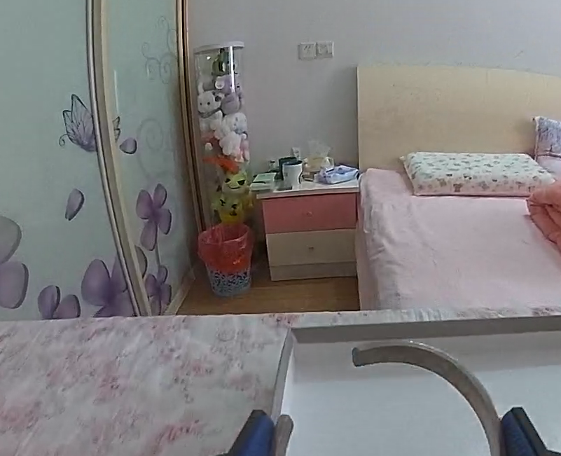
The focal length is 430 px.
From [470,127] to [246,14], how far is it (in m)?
1.318

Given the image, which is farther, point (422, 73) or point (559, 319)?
point (422, 73)

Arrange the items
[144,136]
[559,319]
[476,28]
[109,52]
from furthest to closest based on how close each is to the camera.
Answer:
1. [476,28]
2. [144,136]
3. [109,52]
4. [559,319]

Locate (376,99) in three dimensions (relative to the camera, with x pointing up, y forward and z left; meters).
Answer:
(0.663, 2.084, -0.451)

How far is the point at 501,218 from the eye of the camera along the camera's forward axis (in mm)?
1459

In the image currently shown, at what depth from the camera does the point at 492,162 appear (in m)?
1.861

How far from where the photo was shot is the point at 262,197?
79.47 inches

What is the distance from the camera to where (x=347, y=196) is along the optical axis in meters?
1.957

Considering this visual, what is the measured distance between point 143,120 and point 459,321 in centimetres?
172.7

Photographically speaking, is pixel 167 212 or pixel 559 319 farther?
pixel 167 212

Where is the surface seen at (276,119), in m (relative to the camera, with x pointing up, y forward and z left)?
(0.577, 2.255, 0.041)

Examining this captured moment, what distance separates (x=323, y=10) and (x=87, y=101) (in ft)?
4.196

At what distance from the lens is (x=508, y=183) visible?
1.668m

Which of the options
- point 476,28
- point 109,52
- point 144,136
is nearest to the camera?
point 109,52

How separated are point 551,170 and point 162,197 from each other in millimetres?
1866

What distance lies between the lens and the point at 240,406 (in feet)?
0.988

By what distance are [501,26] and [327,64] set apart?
3.104ft

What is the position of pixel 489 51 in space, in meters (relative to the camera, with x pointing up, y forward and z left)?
(0.996, 1.974, -1.032)

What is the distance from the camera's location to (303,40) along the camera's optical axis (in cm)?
210.6

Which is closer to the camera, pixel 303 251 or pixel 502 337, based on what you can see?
pixel 502 337

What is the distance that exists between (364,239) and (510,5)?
5.124 feet

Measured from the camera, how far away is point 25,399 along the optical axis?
335mm

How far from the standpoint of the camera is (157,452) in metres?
0.265
